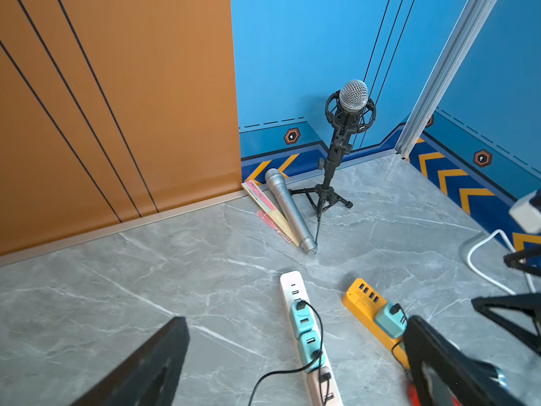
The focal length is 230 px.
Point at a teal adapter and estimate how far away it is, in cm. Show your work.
Pixel: (391, 317)
Edge pixels: (383, 330), (402, 309)
Size in pixels = √((402 − 383)² + (330 − 309)²) = 28 px
Actual size ≈ 4.3 cm
Depth = focal length × actual size ÷ size in pixels = 230 × 4.3 ÷ 28 = 35.3 cm
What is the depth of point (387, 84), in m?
0.61
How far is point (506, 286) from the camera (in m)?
0.50
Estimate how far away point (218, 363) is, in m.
0.35
